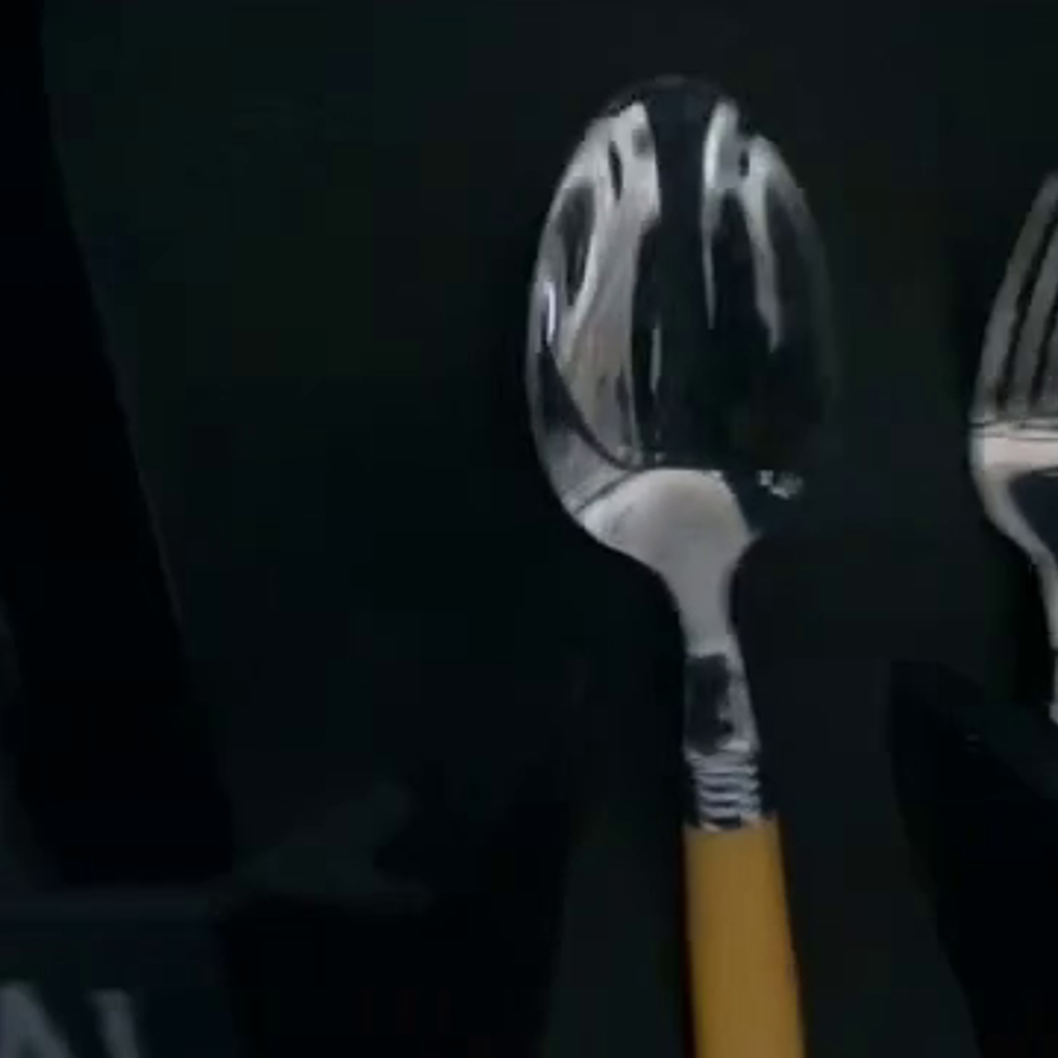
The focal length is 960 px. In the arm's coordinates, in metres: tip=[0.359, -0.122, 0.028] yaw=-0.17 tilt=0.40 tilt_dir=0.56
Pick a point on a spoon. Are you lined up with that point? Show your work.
Spoon: at (686, 351)
Spot straight below the gripper: (659, 646)
Error right in the picture ≈ 0.003 m
Error up in the picture ≈ 0.043 m
Picture right, in the arm's axes = (cos(yaw), sin(yaw)) = (cos(-0.17), sin(-0.17)) = (0.986, -0.169)
Picture up, in the arm's axes = (-sin(yaw), cos(yaw)) = (0.169, 0.986)
Move = error right × picture right + error up × picture up = 0.003 × (0.986, -0.169) + 0.043 × (0.169, 0.986) = (0.010, 0.042) m
New position = tip + move = (0.359, -0.122) + (0.010, 0.042) = (0.369, -0.080) m
Length of the move = √(0.010² + 0.042²) = 0.043 m
Lined up (within 0.02 m)? 0.043 ≥ 0.02, so no
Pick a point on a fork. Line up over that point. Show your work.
Fork: at (1053, 442)
Spot straight below the gripper: (659, 646)
Error right in the picture ≈ 0.065 m
Error up in the picture ≈ 0.030 m
Picture right, in the arm's axes = (cos(yaw), sin(yaw)) = (cos(-0.17), sin(-0.17)) = (0.986, -0.169)
Picture up, in the arm's axes = (-sin(yaw), cos(yaw)) = (0.169, 0.986)
Move = error right × picture right + error up × picture up = 0.065 × (0.986, -0.169) + 0.030 × (0.169, 0.986) = (0.069, 0.019) m
New position = tip + move = (0.359, -0.122) + (0.069, 0.019) = (0.428, -0.103) m
Length of the move = √(0.069² + 0.019²) = 0.072 m
Already lined up (within 0.02 m)? 0.072 ≥ 0.02, so no
